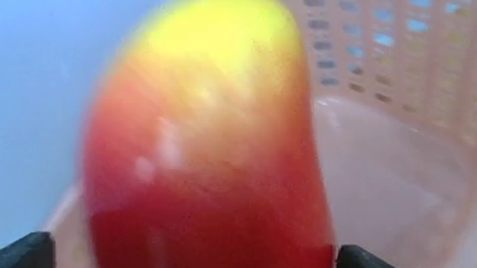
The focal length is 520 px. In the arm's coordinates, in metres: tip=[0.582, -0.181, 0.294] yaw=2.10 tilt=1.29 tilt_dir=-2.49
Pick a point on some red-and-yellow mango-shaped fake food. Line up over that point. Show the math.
Red-and-yellow mango-shaped fake food: at (204, 193)
Going straight down, the gripper lands at: (193, 248)
Offset right in the image ≈ 0.018 m
Offset up in the image ≈ 0.002 m
Image right, in the arm's axes = (cos(yaw), sin(yaw)) = (cos(2.10), sin(2.10)) = (-0.505, 0.863)
Image up, in the arm's axes = (-sin(yaw), cos(yaw)) = (-0.863, -0.505)
Move = offset right × image right + offset up × image up = 0.018 × (-0.505, 0.863) + 0.002 × (-0.863, -0.505) = (-0.011, 0.015) m
Target = tip + move = (0.582, -0.181) + (-0.011, 0.015) = (0.571, -0.166) m
Distance to move = √((-0.011)² + 0.015²) = 0.019 m
Lined up before the move (within 0.02 m)? 0.019 < 0.02, so yes
